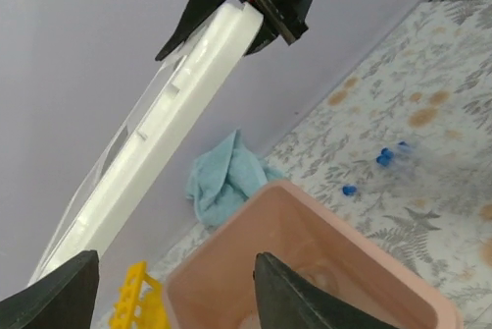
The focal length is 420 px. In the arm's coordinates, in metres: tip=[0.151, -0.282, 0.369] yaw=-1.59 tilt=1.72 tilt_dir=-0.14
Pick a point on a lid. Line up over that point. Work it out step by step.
Lid: pixel (197, 67)
Where the gripper would land: below the picture
Error right in the picture ≈ 0.030 m
Error up in the picture ≈ 0.083 m
Picture right, in the arm's axes = (cos(yaw), sin(yaw)) = (cos(-1.59), sin(-1.59)) = (-0.019, -1.000)
Picture up, in the arm's axes = (-sin(yaw), cos(yaw)) = (1.000, -0.019)
Move = error right × picture right + error up × picture up = 0.030 × (-0.019, -1.000) + 0.083 × (1.000, -0.019) = (0.082, -0.032) m
Goal = tip + move = (0.151, -0.282) + (0.082, -0.032) = (0.233, -0.314) m
Distance to move = √(0.082² + (-0.032)²) = 0.088 m
Lined up before moving (within 0.02 m)? 0.088 ≥ 0.02, so no
